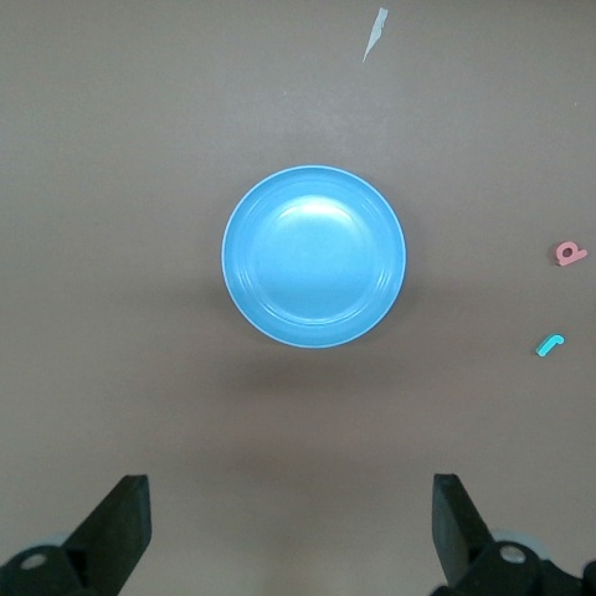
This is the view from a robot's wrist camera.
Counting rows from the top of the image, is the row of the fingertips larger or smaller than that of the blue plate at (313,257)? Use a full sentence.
The row number is larger for the fingertips.
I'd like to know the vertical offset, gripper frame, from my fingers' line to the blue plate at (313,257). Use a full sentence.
In the tool frame, the up-or-down offset from the tool line to the blue plate is 0.08 m up.
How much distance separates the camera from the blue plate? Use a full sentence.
The picture puts the blue plate at a depth of 0.54 m.
